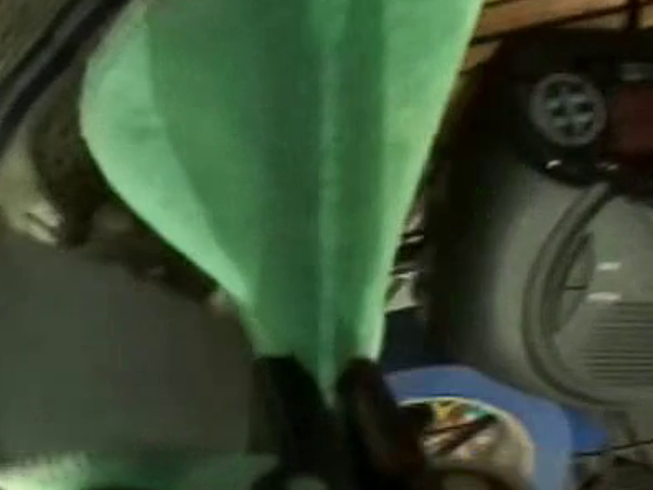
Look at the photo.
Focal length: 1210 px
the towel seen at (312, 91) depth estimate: 16.0 cm
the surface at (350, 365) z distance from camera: 16.2 cm
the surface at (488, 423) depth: 37.6 cm
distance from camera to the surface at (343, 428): 14.8 cm
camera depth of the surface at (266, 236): 16.5 cm
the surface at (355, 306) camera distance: 16.6 cm
